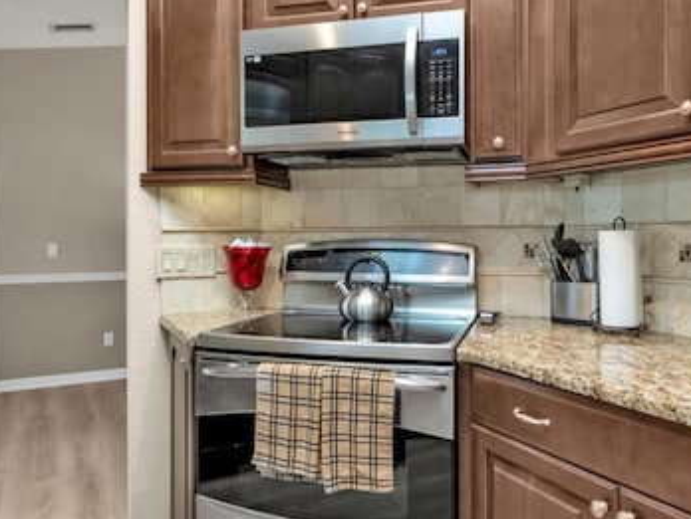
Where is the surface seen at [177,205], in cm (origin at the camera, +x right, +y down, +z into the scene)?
(-63, -20, 235)

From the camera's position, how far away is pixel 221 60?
2.10 m

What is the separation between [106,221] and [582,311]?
4603 mm

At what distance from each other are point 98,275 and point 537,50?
4622 mm

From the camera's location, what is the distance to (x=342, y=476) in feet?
5.08

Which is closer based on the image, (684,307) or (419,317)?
(684,307)

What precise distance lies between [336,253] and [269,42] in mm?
782

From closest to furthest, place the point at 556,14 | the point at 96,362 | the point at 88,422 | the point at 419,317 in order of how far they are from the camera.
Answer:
the point at 556,14 → the point at 419,317 → the point at 88,422 → the point at 96,362

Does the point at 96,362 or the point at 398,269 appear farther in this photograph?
the point at 96,362

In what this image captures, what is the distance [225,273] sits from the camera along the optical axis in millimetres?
2435

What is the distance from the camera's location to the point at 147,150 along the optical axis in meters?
2.22

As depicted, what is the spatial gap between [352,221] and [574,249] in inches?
34.8

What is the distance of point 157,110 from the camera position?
2191 mm

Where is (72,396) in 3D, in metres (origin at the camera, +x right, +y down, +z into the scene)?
(-2.11, 1.08, 4.83)

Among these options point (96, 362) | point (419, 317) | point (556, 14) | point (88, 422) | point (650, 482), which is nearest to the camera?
point (650, 482)

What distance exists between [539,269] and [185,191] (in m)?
1.36

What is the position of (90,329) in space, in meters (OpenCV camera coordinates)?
(-2.18, 0.61, 5.35)

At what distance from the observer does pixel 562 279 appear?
1.86 metres

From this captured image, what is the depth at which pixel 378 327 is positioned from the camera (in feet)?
6.39

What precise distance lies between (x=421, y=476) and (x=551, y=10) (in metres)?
1.33

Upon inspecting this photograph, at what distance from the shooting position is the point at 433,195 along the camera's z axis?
7.32 ft

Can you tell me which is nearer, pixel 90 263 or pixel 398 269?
pixel 398 269

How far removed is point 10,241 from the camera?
512cm
